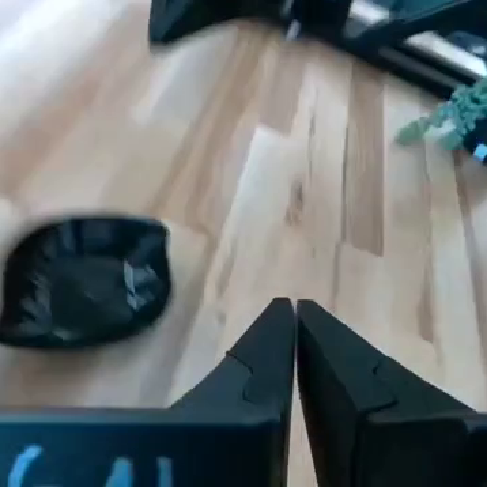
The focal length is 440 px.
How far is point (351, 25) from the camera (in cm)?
56.2
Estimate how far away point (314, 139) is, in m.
0.431
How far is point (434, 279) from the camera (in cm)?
36.8
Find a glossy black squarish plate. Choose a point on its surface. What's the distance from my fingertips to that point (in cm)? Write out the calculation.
Where the fingertips would meet: at (302, 323), depth ≈ 11.0 cm
Glossy black squarish plate: at (87, 284), depth ≈ 23.5 cm
Forward = object depth - fingertip depth = 23.5 - 11.0 = 12.5 cm
Right of the fingertips ≈ -10.3 cm
Down from the fingertips ≈ 0.2 cm
Total distance = sqrt(forward^2 + right^2 + down^2) = sqrt(12.5^2 + (-10.3)^2 + 0.2^2) = 16.2 cm
